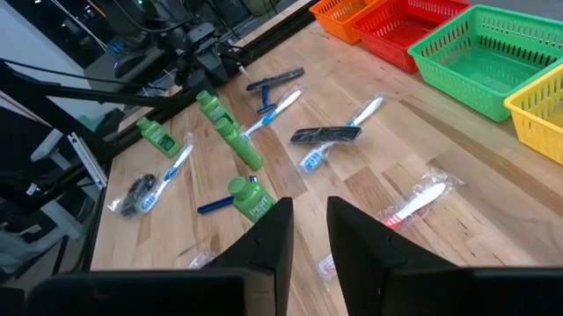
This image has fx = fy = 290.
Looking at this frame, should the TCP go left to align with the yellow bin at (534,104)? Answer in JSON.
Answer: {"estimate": false}
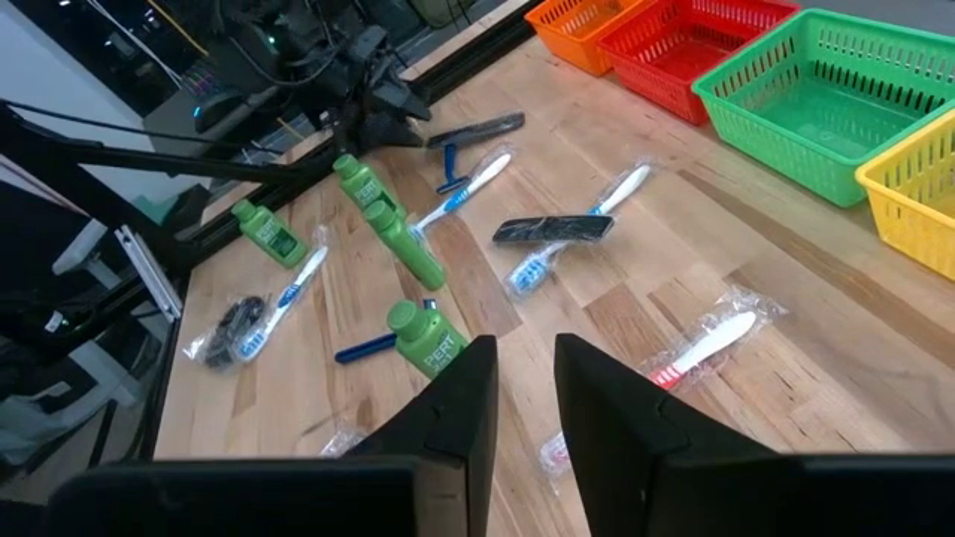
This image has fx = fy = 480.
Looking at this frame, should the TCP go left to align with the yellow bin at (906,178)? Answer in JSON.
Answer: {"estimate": false}
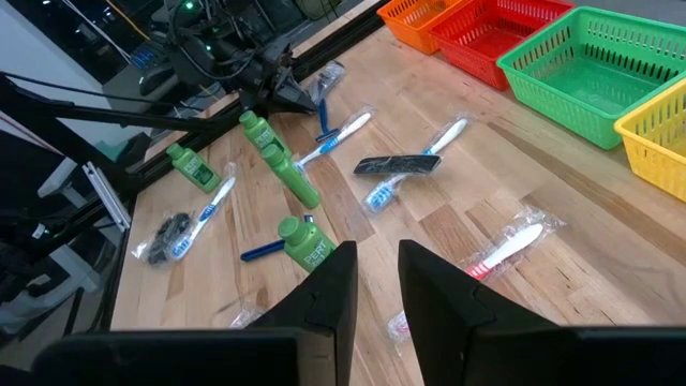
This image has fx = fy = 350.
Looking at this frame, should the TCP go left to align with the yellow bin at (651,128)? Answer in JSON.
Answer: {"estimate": false}
